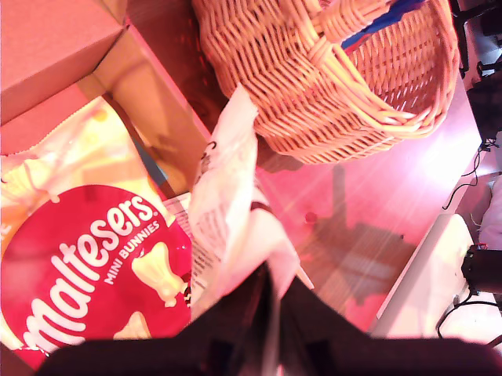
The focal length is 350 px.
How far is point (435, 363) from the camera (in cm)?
5.2
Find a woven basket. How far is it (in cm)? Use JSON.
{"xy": [333, 106], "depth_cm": 21.9}
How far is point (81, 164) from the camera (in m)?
0.21
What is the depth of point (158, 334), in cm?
21.9
